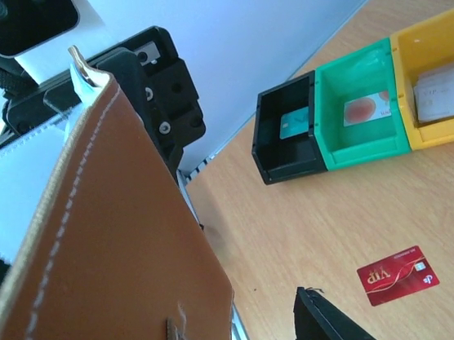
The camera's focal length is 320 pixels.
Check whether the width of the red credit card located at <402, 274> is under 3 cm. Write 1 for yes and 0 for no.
0
